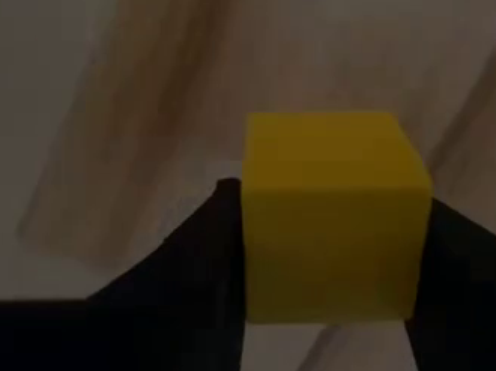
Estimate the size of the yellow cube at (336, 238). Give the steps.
Physical size ≈ 4.1 cm
Endpoints: (336, 113), (336, 322)
Apparent size = 322 − 113 = 209 px
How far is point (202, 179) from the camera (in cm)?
13.2
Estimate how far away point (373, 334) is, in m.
0.153
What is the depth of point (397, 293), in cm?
8.4
